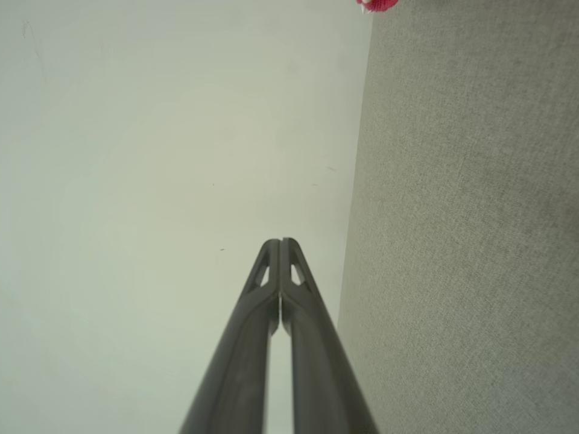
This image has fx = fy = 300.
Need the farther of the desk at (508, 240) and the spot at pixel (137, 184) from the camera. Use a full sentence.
When the desk at (508, 240) and the spot at pixel (137, 184) are compared by camera distance, the farther is the spot at pixel (137, 184).
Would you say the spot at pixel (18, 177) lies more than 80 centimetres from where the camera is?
Nope
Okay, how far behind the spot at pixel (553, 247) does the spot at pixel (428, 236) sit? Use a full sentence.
The range offset of the spot at pixel (428, 236) beyond the spot at pixel (553, 247) is 10.1 centimetres.
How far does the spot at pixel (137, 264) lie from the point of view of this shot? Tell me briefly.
The depth of the spot at pixel (137, 264) is 52.7 centimetres.
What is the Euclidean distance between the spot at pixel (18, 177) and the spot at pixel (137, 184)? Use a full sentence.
The actual distance between the spot at pixel (18, 177) and the spot at pixel (137, 184) is close to 18.5 centimetres.
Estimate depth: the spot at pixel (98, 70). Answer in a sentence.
The distance from the camera to the spot at pixel (98, 70) comes out to 43.2 centimetres.
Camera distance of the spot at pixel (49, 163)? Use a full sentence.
In camera coordinates, the spot at pixel (49, 163) has a depth of 46.1 centimetres.
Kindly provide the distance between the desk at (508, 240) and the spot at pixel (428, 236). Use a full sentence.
The distance of the desk at (508, 240) from the spot at pixel (428, 236) is about 7.7 centimetres.
